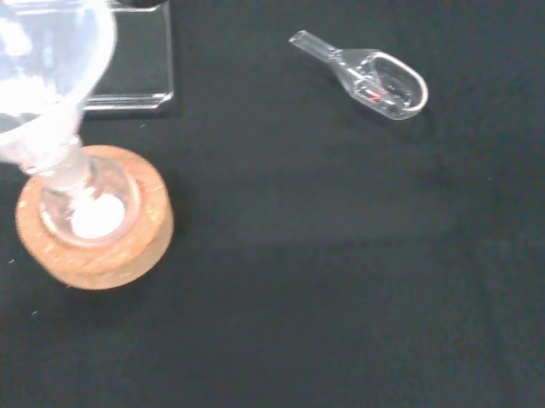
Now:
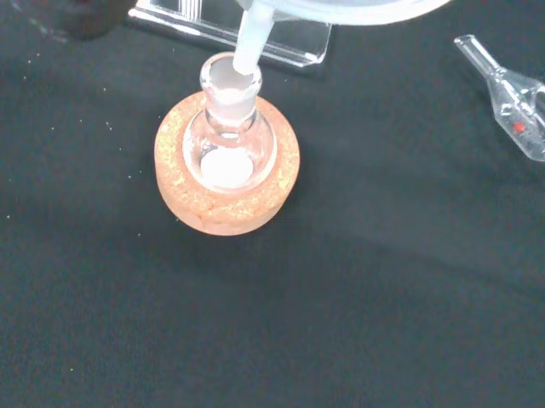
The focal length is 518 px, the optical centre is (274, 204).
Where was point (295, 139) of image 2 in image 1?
[155, 173]
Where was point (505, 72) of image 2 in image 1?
[341, 52]
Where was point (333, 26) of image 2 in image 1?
[173, 61]
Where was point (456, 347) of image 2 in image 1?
[376, 314]
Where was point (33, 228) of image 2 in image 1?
out of view
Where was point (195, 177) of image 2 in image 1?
[64, 239]
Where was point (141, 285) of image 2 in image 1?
[47, 361]
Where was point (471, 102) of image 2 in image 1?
[324, 89]
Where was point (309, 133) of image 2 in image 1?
[179, 165]
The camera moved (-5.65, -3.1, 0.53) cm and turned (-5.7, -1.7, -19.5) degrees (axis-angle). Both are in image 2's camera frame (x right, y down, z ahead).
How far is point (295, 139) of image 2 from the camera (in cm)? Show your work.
In image 1: (155, 173)
Lens distortion: small
Without the rotation = (155, 173) rotated by (5.7, 1.7, 19.5) degrees = (195, 86)
Disparity in x = 195 − 295 = -100 px
Pixels from centre = 195 − 274 = -79 px
Depth = (focal length × move right − pixels from centre × move ahead) ÷ disparity = (518 × (-5.65) − (-79) × 0.53) ÷ (-100) = (-2926.7 − (-41.87)) ÷ (-100) = -2884.83 ÷ (-100) = 28.8 cm
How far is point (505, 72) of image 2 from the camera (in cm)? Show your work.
In image 1: (341, 52)
Lens distortion: small
Without the rotation = (341, 52) rotated by (5.7, 1.7, 19.5) degrees = (417, 30)
Disparity in x = 417 − 505 = -88 px
Pixels from centre = 417 − 274 = 143 px
Depth = (focal length × move right − pixels from centre × move ahead) ÷ disparity = (518 × (-5.65) − 143 × 0.53) ÷ (-88) = (-2926.7 − 75.79) ÷ (-88) = -3002.49 ÷ (-88) = 34.1 cm
